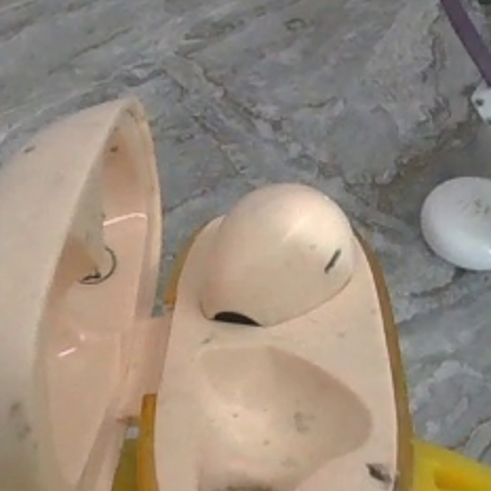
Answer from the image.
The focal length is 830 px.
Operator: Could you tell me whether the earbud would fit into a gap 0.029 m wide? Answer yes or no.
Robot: yes
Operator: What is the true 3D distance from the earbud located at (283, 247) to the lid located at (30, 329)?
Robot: roughly 0.030 m
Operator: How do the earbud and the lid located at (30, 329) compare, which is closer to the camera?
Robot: the lid
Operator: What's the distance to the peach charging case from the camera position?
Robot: roughly 0.070 m
